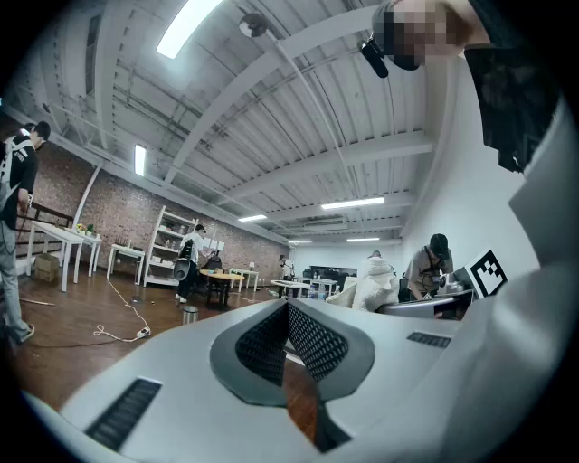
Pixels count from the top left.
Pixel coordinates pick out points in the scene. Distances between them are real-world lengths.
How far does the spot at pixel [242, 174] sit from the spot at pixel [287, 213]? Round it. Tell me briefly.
7ft or so.
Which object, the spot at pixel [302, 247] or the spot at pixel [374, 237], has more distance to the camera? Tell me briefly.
Probably the spot at pixel [302, 247].
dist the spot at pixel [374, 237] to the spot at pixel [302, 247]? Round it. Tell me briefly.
Close to 11ft.
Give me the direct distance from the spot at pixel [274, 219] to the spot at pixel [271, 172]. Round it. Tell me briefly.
roughly 8ft
